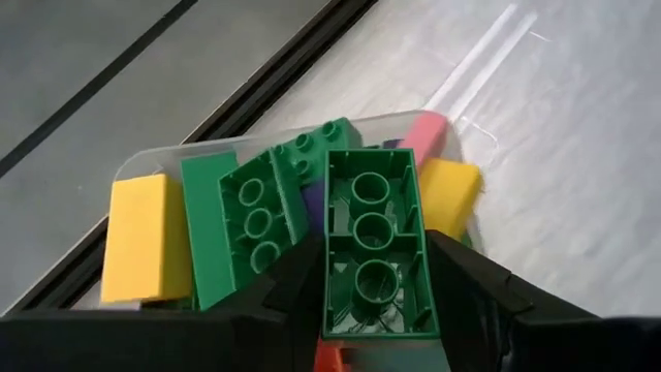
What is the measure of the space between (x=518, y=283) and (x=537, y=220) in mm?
173

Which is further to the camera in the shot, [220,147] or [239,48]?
[239,48]

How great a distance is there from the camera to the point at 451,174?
14.6 centimetres

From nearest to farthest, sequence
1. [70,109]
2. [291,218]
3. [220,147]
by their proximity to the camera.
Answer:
[291,218], [220,147], [70,109]

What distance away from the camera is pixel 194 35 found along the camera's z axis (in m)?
1.031

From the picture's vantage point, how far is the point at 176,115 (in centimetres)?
97.9

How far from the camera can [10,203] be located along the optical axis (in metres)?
1.049

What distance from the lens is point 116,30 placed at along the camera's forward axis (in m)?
1.246

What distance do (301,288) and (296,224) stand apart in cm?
6.4

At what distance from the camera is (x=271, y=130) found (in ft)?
0.839

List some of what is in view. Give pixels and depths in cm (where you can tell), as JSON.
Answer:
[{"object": "clear tray", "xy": [451, 135]}, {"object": "yellow brick", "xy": [139, 237], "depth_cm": 16.0}, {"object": "green brick", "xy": [369, 243]}]

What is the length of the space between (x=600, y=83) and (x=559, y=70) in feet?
0.094

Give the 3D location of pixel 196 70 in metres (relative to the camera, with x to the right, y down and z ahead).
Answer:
(-0.403, -0.350, 0.980)

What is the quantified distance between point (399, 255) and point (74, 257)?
23.2 centimetres

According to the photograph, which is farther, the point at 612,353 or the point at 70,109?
the point at 70,109

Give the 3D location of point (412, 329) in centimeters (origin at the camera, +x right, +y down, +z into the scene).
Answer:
(2.2, 3.9, 9.4)

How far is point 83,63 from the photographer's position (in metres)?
1.210

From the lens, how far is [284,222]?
0.135 meters
